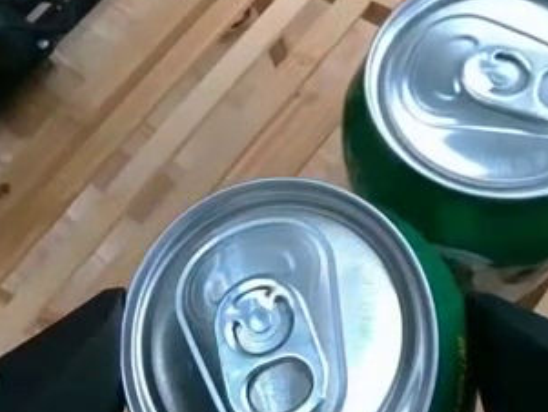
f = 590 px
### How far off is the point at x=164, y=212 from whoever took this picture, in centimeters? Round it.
26 centimeters

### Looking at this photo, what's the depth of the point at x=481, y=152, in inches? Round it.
5 inches

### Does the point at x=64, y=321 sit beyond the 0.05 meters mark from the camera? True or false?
True

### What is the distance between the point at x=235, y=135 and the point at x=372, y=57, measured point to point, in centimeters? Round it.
15 centimeters

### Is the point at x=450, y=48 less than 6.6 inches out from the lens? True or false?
True

